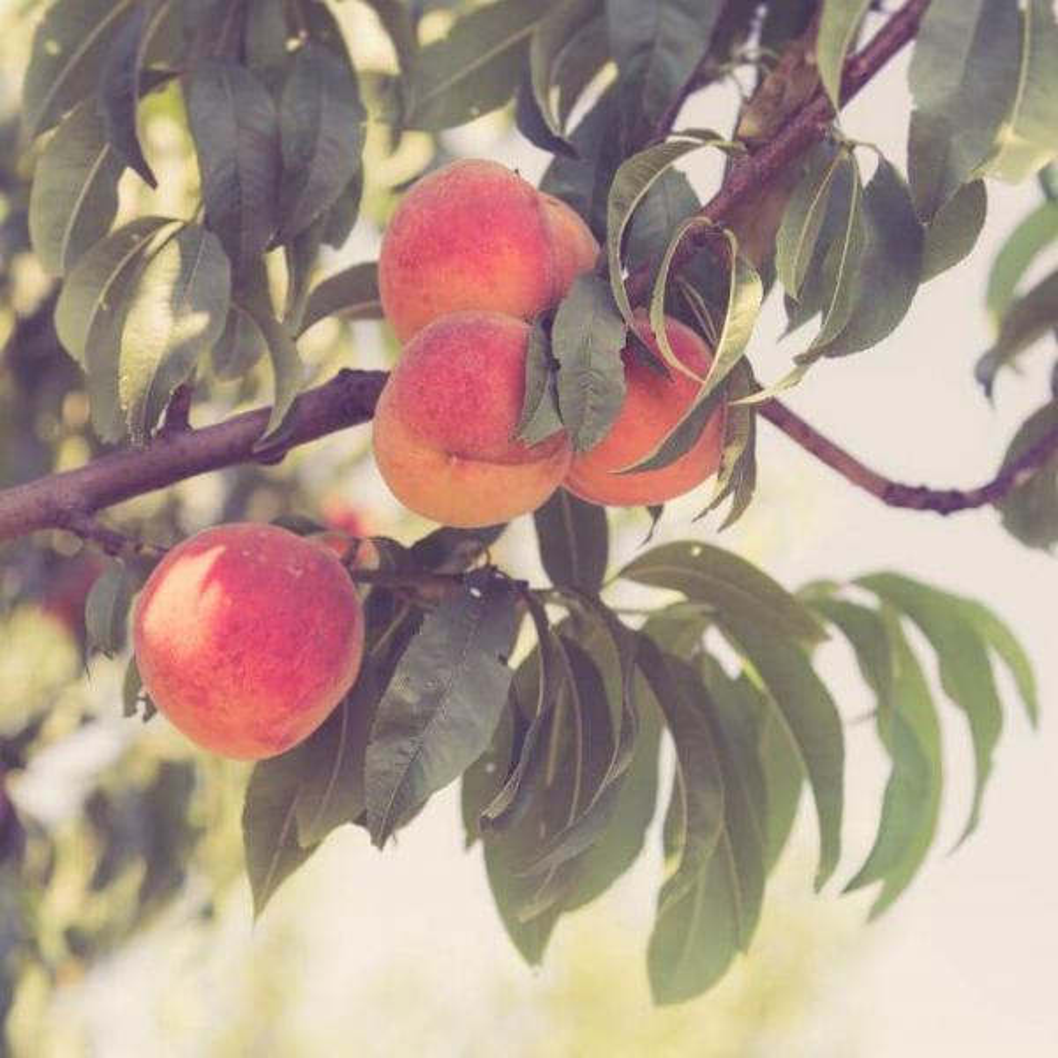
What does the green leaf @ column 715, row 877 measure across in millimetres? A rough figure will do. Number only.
31

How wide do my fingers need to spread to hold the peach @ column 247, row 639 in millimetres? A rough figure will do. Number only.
67

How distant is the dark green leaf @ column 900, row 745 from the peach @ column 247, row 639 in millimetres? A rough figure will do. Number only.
241

